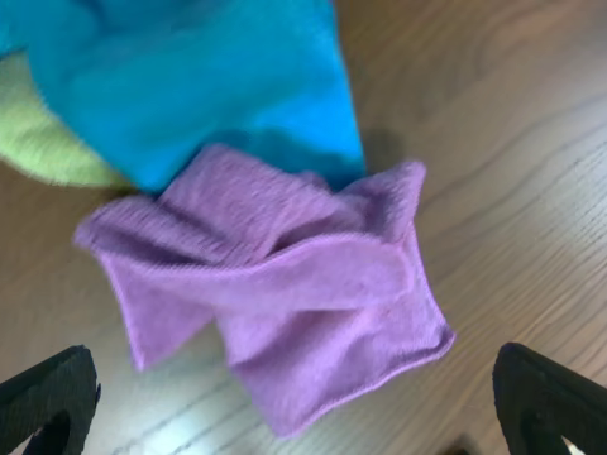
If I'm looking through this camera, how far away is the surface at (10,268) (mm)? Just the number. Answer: 231
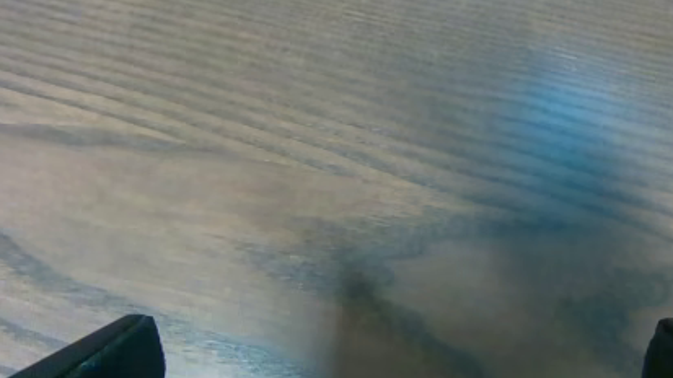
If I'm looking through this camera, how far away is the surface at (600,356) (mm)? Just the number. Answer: 177
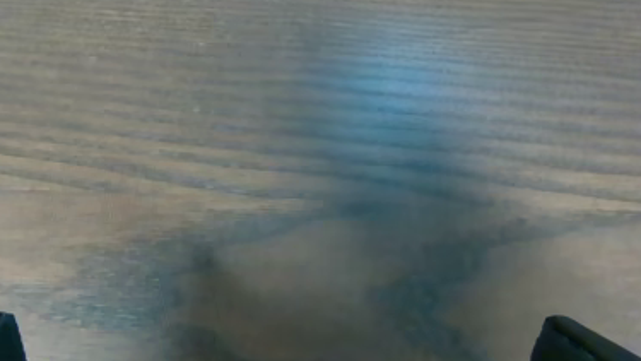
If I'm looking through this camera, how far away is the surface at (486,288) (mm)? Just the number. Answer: 192
